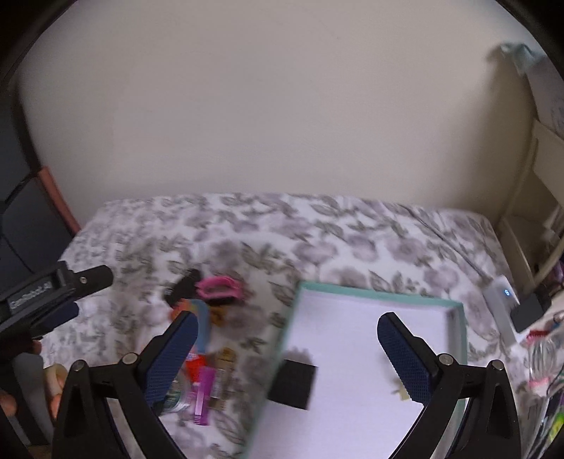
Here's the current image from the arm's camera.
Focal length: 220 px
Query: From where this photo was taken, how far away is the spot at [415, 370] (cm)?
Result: 6.4 centimetres
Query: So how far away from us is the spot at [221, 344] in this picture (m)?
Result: 0.260 metres
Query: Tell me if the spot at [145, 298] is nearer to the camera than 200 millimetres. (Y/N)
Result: N
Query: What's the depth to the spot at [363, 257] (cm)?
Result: 32.3 centimetres
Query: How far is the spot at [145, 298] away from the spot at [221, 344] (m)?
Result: 0.175 metres
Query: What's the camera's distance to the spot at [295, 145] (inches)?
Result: 15.5 inches
